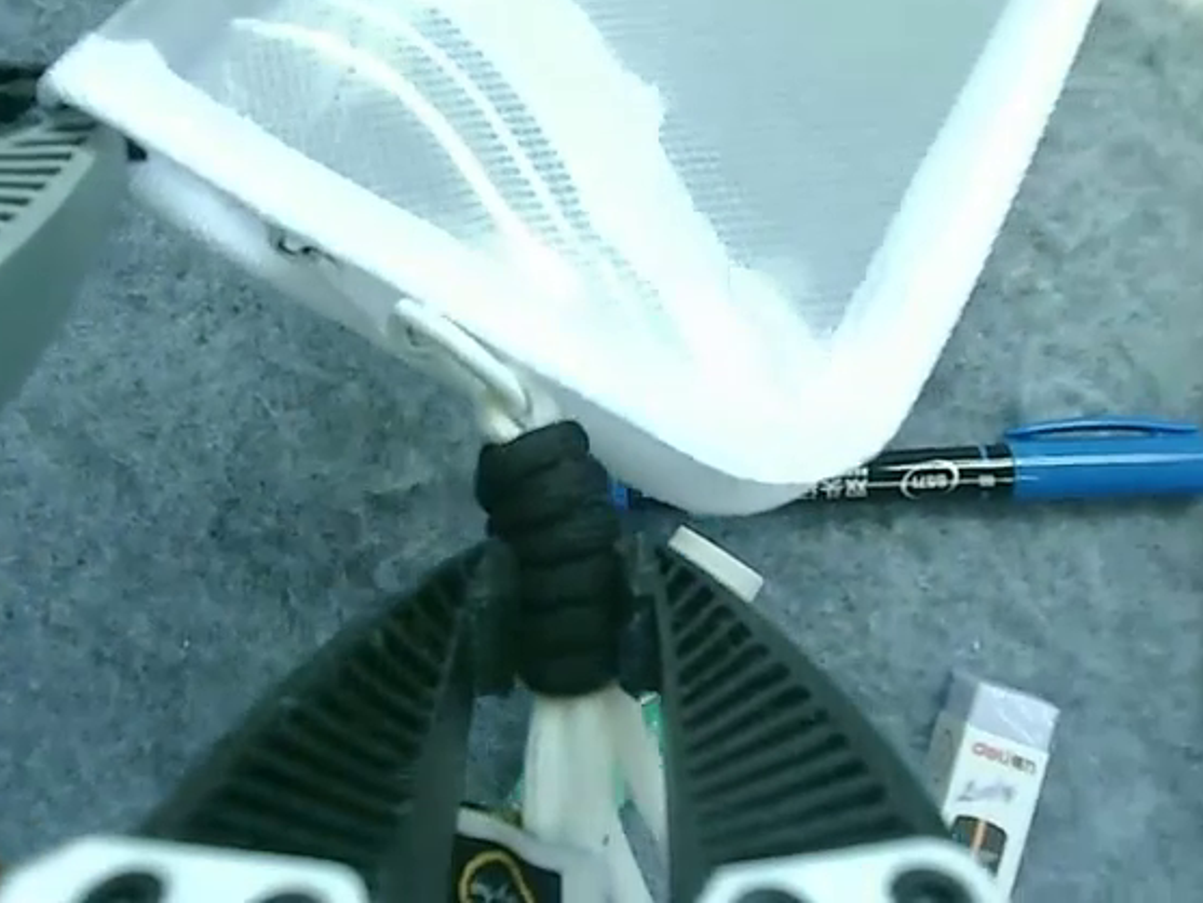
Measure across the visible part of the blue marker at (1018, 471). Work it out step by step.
Real span ≈ 1.4 cm
Edges: (1017, 428), (1019, 499)
Apparent span = sqrt((1019 - 1017)^2 + (499 - 428)^2) = 71 px
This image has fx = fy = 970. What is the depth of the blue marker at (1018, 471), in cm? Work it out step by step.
Distance from the camera = focal length * real span / apparent span = 970 * 1.4 / 71 = 19.1 cm
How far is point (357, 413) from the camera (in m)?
0.215
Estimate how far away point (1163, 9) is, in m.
0.216
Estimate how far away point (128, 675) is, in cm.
20.9
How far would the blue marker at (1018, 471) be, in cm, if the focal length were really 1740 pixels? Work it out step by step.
Distance from the camera = focal length * real span / apparent span = 1740 * 1.4 / 71 = 34.3 cm
